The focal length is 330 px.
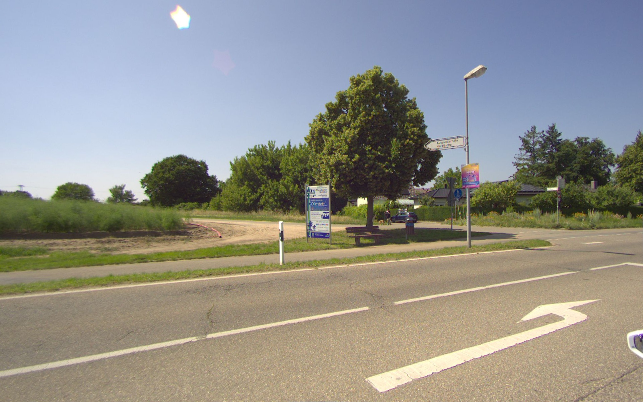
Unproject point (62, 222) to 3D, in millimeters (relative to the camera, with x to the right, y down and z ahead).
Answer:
(-12537, 877, 15789)

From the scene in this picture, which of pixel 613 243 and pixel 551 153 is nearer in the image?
pixel 613 243

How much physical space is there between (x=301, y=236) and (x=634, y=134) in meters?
55.1

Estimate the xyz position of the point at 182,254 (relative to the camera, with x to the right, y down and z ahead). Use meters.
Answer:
(-4.93, 1.71, 11.47)

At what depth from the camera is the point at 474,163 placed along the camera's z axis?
39.5 feet

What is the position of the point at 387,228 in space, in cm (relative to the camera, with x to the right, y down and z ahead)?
(409, 159, 2134)

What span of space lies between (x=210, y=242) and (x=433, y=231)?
12.7 m

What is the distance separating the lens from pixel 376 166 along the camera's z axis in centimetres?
1770

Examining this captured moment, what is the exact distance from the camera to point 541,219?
2446 centimetres

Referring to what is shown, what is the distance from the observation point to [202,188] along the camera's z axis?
7499 centimetres

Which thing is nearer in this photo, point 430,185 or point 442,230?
point 442,230

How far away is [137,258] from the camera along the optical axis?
1066 cm

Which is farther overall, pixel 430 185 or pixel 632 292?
pixel 430 185

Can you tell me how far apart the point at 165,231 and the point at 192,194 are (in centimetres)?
6011

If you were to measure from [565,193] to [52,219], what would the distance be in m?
47.0

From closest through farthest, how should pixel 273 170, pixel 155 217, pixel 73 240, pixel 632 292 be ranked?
pixel 632 292 → pixel 73 240 → pixel 155 217 → pixel 273 170

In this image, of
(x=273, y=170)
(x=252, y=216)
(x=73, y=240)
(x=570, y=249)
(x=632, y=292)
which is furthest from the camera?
(x=273, y=170)

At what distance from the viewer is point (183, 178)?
7464 centimetres

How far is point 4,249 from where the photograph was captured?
11.8m

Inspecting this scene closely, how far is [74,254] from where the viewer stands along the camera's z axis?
11416 mm

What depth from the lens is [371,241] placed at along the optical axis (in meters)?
15.9

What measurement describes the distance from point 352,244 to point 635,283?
9.79 metres

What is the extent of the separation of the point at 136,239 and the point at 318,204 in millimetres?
8698
